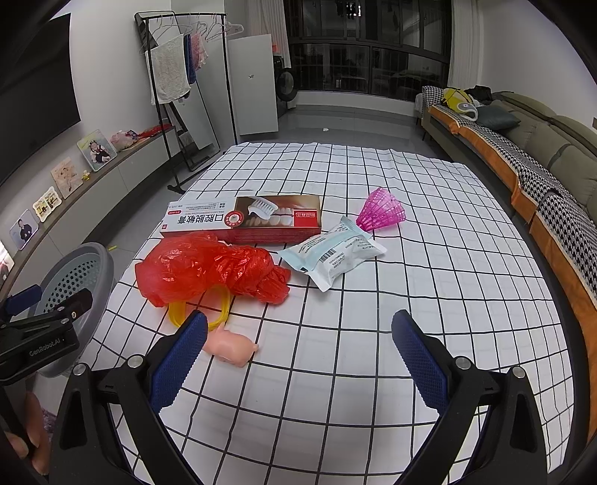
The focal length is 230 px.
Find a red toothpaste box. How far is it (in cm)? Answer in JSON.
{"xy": [266, 219], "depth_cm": 26.7}
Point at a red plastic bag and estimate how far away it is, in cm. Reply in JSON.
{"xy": [183, 266], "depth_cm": 17.1}
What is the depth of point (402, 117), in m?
2.521
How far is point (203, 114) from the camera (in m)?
1.501
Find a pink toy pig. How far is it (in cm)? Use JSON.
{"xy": [231, 347], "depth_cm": 17.9}
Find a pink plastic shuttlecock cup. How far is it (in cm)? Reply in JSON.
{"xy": [382, 209], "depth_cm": 29.2}
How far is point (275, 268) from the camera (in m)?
0.236
